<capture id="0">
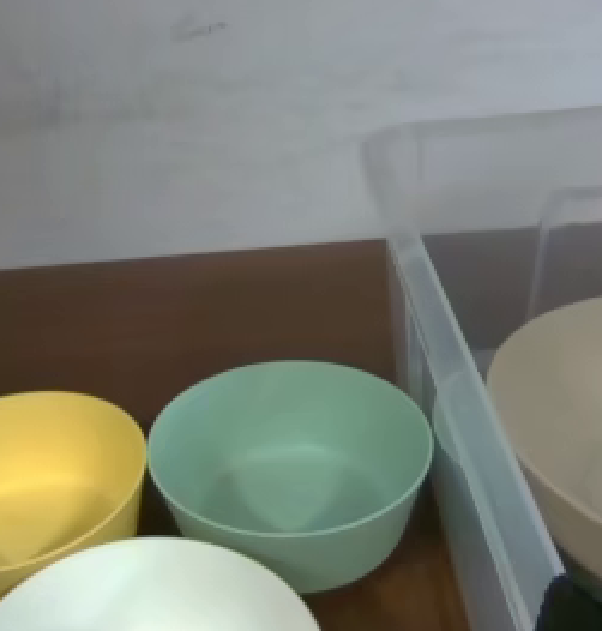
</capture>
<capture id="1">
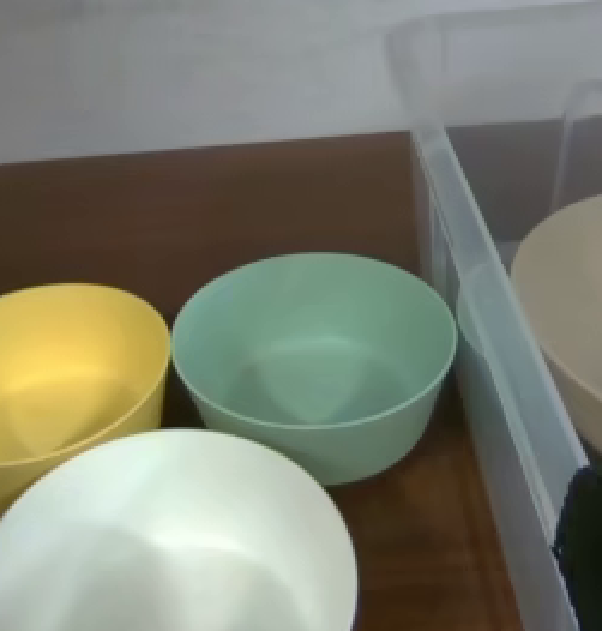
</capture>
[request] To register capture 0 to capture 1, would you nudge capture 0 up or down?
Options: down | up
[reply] up
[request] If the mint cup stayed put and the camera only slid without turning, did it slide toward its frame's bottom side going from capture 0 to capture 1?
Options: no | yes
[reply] yes
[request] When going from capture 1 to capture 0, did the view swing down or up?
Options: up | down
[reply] up
